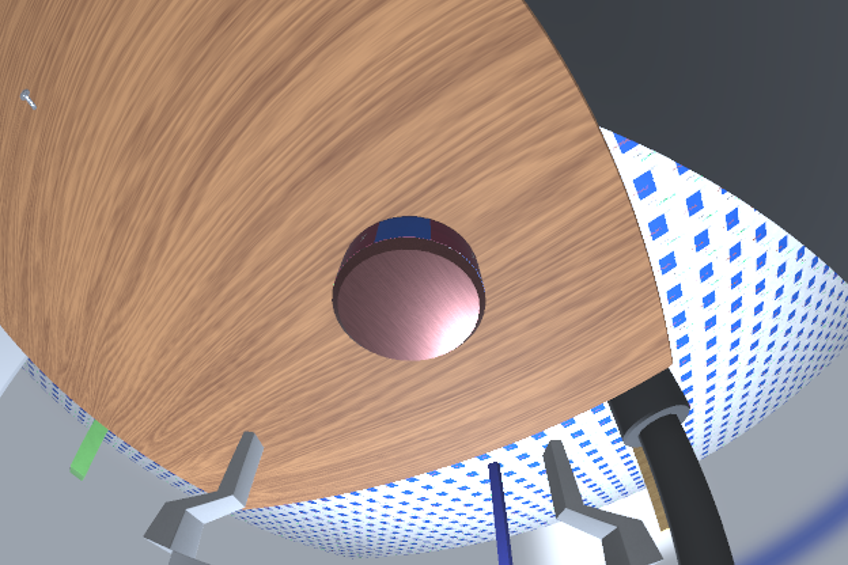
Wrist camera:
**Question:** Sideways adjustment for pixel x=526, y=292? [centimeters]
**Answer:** 8 centimeters to the right

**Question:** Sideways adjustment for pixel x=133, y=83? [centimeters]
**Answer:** 17 centimeters to the left

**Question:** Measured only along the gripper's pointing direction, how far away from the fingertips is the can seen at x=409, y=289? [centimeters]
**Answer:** about 8 centimeters

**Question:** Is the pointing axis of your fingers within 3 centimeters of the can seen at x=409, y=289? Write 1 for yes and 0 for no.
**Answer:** 1

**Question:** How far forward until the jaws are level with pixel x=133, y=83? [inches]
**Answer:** about 4 inches

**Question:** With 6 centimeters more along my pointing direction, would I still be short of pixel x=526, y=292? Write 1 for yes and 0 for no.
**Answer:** 1

